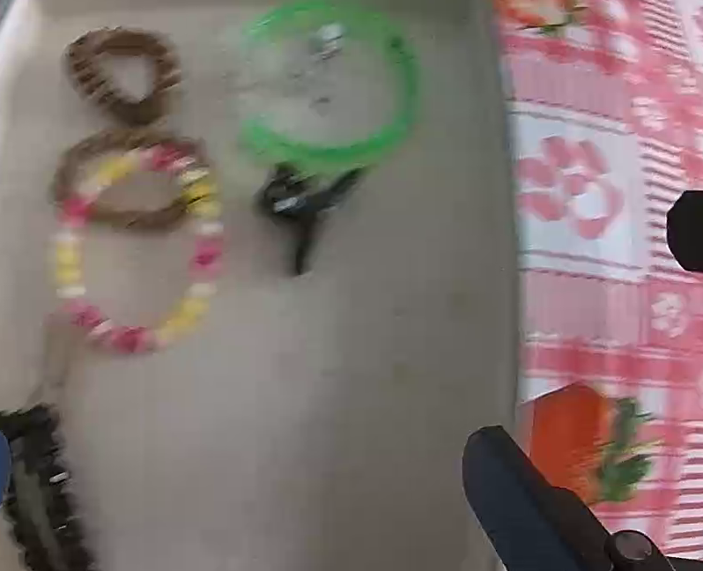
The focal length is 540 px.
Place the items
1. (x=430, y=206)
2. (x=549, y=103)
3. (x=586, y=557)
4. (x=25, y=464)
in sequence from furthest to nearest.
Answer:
(x=549, y=103)
(x=430, y=206)
(x=25, y=464)
(x=586, y=557)

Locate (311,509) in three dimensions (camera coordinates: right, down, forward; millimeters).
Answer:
(-11, 75, 172)

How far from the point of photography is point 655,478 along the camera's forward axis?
7.45 inches

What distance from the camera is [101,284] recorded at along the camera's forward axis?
0.596 feet

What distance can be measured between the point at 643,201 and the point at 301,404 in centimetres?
16.9

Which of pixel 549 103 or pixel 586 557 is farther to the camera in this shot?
pixel 549 103

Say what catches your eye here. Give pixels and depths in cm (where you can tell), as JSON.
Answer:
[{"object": "brown band", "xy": [122, 185]}, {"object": "black comb clip", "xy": [51, 515], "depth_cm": 15.2}, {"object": "grey tray", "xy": [299, 550], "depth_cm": 16.9}, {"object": "green ring", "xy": [330, 87]}, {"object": "bead bracelet", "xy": [139, 247]}]

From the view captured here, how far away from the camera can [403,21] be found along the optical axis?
0.714ft

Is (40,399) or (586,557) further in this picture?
(40,399)

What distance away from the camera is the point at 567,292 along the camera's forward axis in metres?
0.202

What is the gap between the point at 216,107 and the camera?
203 millimetres

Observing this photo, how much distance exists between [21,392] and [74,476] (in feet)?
0.125

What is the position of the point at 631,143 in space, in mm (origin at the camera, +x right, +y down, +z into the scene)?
(132, -62, 221)

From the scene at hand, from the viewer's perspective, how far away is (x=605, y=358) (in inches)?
7.79

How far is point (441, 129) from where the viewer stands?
208 mm

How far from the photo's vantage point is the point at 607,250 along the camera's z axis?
0.208 meters

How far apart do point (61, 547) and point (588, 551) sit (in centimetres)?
16.4

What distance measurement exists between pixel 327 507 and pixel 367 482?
0.052 ft
